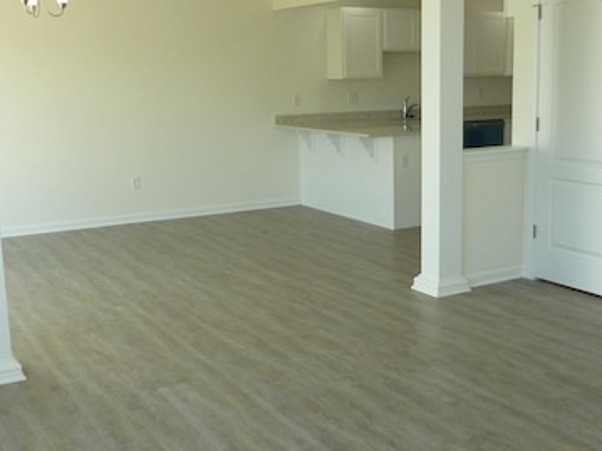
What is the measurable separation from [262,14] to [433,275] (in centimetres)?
422

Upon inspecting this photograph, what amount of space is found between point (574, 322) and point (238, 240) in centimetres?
336

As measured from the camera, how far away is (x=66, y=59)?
7712mm

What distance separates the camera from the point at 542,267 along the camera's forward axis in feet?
18.4

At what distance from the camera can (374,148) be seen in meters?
7.59

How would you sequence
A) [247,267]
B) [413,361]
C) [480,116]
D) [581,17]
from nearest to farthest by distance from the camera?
[413,361], [581,17], [247,267], [480,116]

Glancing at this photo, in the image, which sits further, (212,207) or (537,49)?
(212,207)

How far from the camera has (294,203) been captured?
29.4 ft

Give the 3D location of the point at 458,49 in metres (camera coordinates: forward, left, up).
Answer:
(5.14, -1.00, 1.11)

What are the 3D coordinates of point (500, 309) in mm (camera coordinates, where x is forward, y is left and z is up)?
(5004, -1229, -517)

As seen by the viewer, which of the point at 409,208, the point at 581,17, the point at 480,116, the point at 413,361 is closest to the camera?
the point at 413,361

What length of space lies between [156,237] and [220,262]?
124 cm

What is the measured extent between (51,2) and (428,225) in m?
4.31

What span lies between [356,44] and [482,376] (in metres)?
5.35

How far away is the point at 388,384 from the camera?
12.7ft

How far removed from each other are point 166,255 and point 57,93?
2.09m

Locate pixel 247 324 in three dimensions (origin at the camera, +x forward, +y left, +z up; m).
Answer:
(4.89, 0.31, -0.58)

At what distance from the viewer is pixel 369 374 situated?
158 inches

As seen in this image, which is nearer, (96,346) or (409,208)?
(96,346)

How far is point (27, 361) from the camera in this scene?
4405 millimetres

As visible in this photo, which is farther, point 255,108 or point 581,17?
point 255,108

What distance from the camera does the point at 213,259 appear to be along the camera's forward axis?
659cm

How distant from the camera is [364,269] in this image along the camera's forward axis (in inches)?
240
